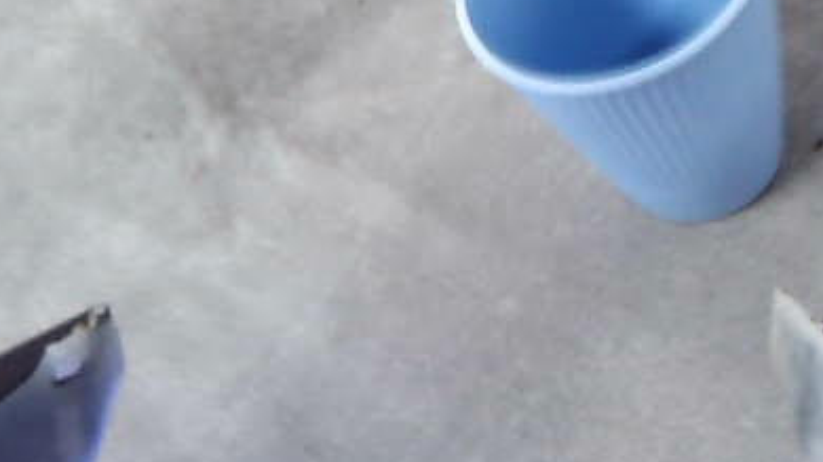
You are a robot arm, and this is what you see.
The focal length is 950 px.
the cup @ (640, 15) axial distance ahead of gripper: 19.5 cm.
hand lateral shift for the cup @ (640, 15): Right 6.2 cm.
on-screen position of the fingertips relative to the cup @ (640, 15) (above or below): Below.
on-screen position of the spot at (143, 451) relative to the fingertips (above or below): Below.
